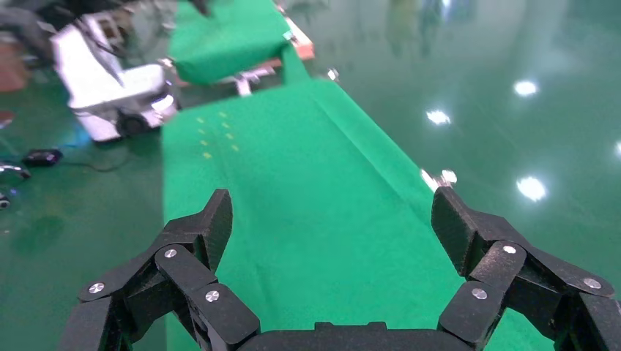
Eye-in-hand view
Looking at this photo, what's the depth of the point at x=20, y=267? Roughly is fine.
=> 1.3 meters.
What is the distance between the camera and the point at x=192, y=31? Roughly is fine.
=> 1.5 meters.
The point at x=20, y=254: how much farther than the point at x=388, y=306? Roughly is fine.
=> 0.8 meters.
camera to the point at x=58, y=226 longer than camera to the point at x=245, y=298?
=> Yes.
